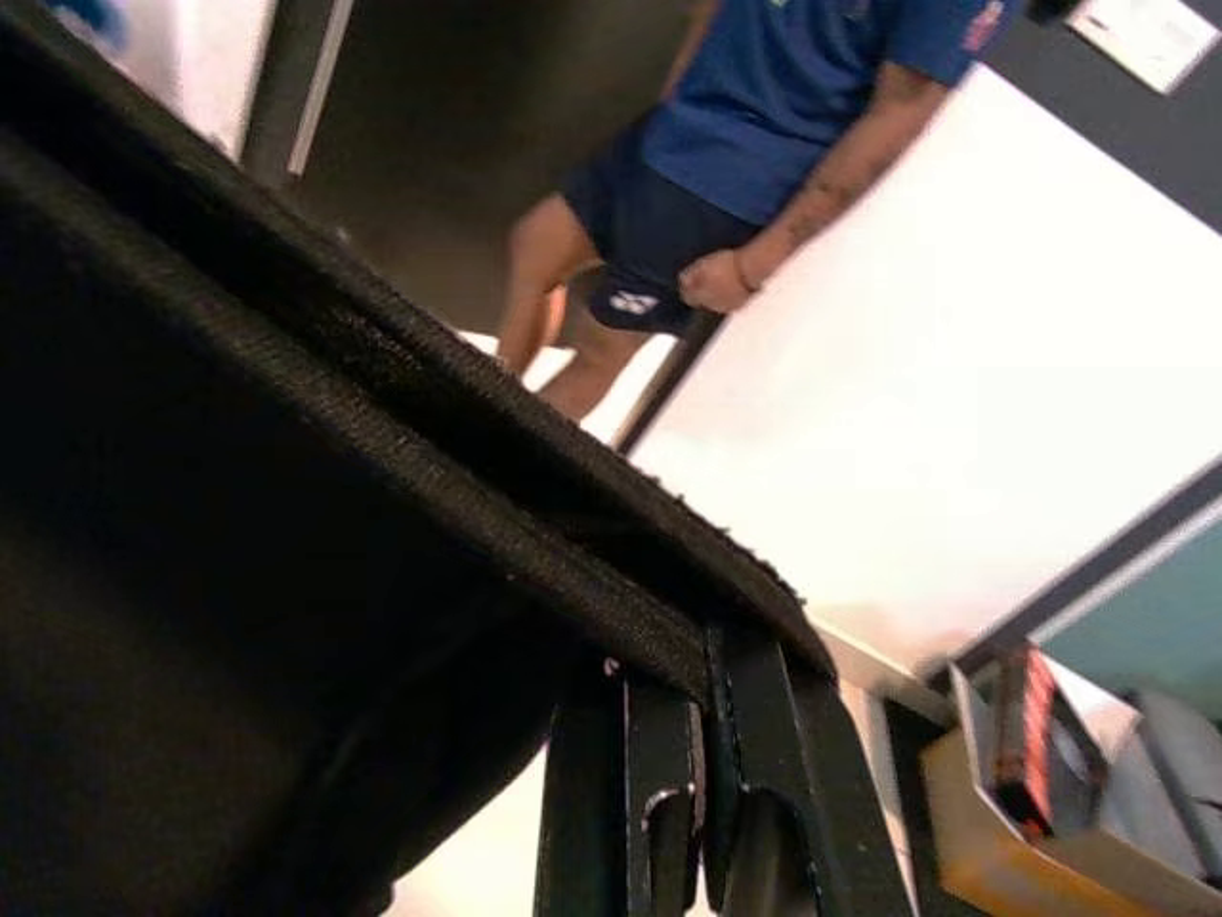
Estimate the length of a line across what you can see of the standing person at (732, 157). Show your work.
True span ≈ 26.1 cm
Edge pixels: (664, 96), (818, 234)
Span in the image = √((818 − 664)² + (234 − 96)²) = 207 px
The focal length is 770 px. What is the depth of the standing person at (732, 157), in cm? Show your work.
Depth = focal length × true span ÷ span in the image = 770 × 26.1 ÷ 207 = 97.1 cm
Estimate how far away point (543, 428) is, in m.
0.077
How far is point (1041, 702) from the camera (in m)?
1.236
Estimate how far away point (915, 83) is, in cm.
85.2
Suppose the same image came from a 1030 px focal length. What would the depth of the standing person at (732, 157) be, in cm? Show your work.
Depth = focal length × true span ÷ span in the image = 1030 × 26.1 ÷ 207 = 129.9 cm
